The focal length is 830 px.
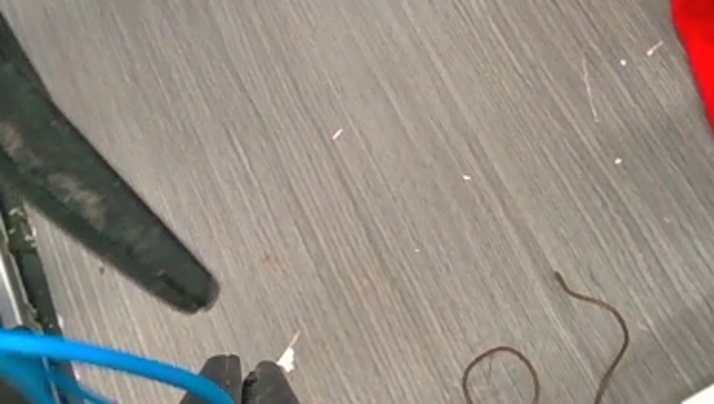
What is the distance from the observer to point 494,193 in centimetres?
41.8

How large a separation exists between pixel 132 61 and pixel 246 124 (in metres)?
0.079

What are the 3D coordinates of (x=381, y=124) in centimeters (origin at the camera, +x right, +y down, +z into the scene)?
(1.2, -3.9, 43.5)

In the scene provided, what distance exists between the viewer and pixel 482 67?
44.7 centimetres

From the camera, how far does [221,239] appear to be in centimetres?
41.3

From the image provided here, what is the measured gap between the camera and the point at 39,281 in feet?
1.340

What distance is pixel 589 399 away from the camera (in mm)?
376

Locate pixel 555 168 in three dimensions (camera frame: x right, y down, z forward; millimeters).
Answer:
(96, -15, 422)

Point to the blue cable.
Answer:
(29, 351)

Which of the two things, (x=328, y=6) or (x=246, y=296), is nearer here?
(x=246, y=296)

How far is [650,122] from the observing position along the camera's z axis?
1.411ft

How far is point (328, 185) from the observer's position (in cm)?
42.2

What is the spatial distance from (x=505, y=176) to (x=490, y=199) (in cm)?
1.5

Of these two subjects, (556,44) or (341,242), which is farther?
(556,44)

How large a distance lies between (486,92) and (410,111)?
0.040 m

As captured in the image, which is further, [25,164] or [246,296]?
[246,296]

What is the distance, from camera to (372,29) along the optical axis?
0.459 m

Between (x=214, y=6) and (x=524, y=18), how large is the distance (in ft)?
0.554
